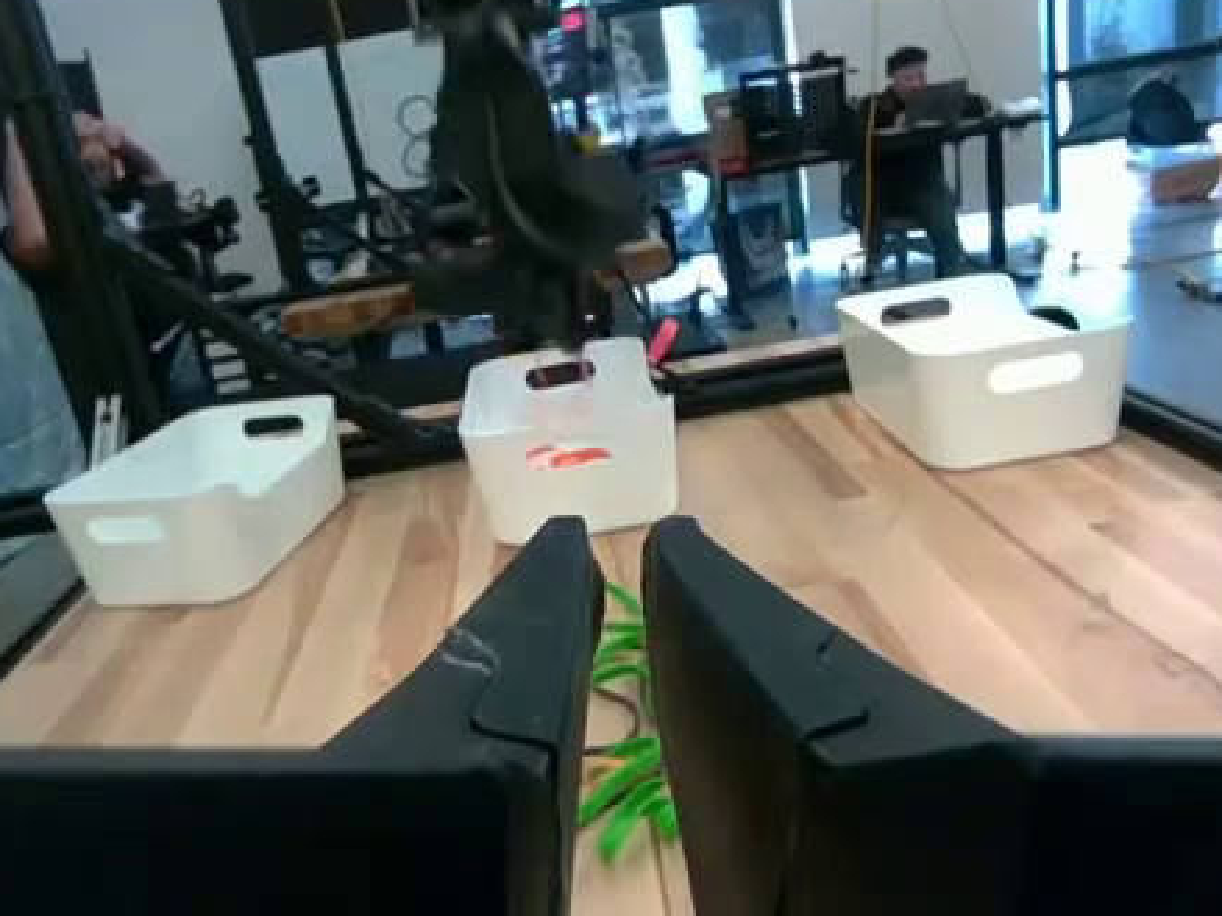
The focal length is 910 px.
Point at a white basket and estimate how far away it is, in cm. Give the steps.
Location: (187, 516)
Endpoints: (81, 574), (335, 441)
Span in pixels = sqrt((335 - 81)^2 + (574 - 441)^2) = 287 px
True span: about 19.5 cm
Distance = focal length * true span / span in pixels = 910 * 19.5 / 287 = 61.8 cm
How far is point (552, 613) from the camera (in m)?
0.08
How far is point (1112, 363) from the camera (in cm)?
55.8
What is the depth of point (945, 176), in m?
3.47
